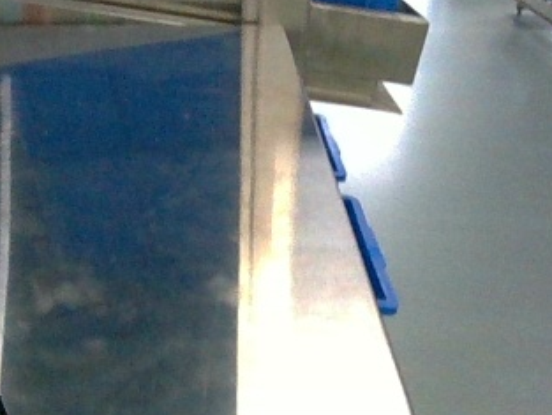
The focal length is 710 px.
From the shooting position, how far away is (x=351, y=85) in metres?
0.794

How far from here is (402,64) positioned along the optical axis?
0.779 meters

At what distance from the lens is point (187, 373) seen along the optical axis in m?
0.237

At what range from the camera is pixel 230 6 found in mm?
730

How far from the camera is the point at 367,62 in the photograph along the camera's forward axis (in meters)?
0.775

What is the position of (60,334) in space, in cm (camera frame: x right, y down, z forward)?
(-8.0, 4.7, 25.3)

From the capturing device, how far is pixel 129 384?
0.757 ft

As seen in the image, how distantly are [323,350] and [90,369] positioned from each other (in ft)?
0.269

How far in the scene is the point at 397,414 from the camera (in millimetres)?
219

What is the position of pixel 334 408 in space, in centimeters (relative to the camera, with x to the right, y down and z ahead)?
(1.8, 6.4, 22.2)

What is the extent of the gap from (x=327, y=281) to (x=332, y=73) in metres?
0.517

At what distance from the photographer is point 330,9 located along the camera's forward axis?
0.746 meters

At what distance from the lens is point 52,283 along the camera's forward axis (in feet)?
0.933

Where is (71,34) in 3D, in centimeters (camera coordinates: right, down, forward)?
(-19.5, -16.4, 66.8)
